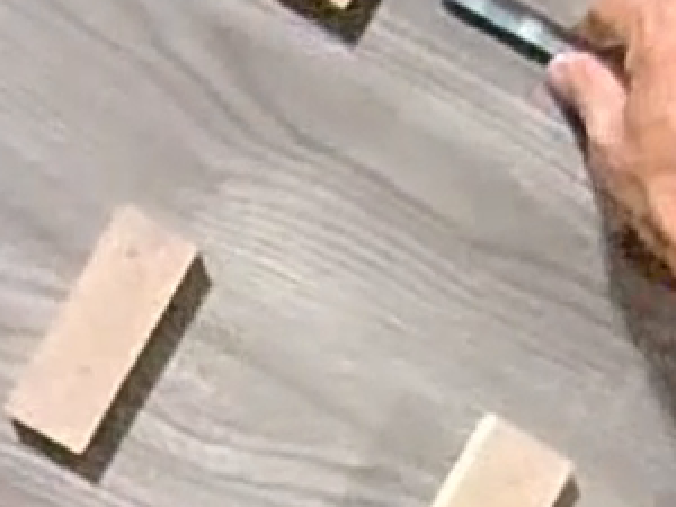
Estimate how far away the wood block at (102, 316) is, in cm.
50.8
